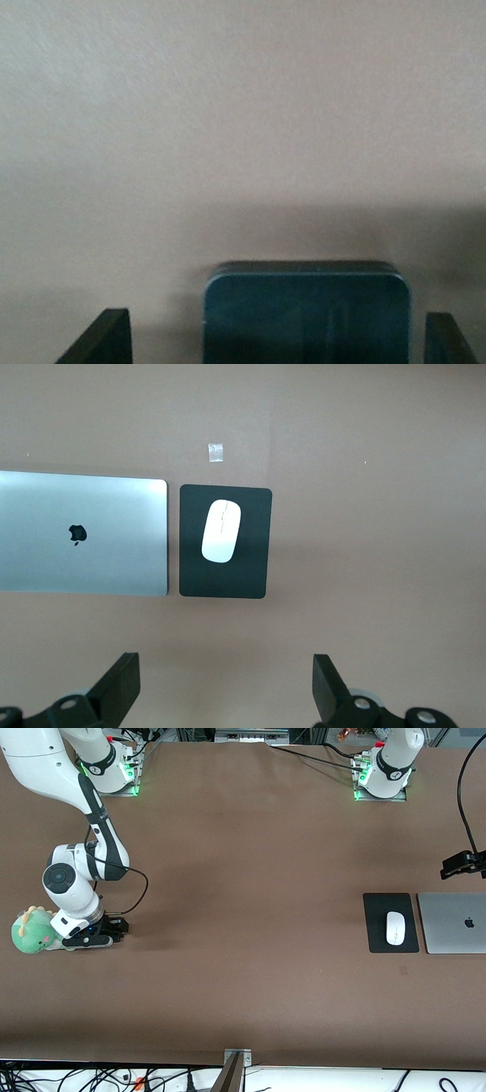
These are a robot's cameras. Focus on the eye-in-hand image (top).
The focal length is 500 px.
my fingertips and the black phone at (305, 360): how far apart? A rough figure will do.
That's about 0.02 meters.
